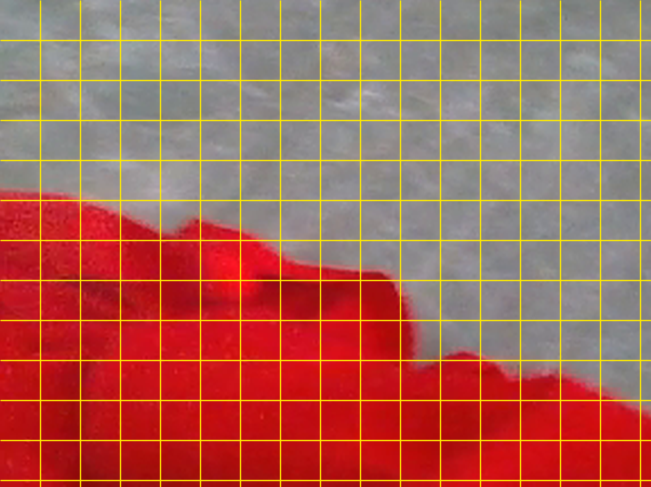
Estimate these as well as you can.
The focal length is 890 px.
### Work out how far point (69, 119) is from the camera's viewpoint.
About 37.8 cm

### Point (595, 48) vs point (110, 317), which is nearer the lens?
Point (110, 317)

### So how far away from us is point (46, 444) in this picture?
About 28.3 cm

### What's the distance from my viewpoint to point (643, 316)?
About 53.3 cm

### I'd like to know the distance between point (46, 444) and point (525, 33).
About 38.7 cm

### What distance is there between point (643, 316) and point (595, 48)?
About 17.6 cm

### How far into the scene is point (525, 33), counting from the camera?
About 54.6 cm

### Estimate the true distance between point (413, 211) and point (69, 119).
About 17.6 cm

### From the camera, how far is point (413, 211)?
About 46.1 cm

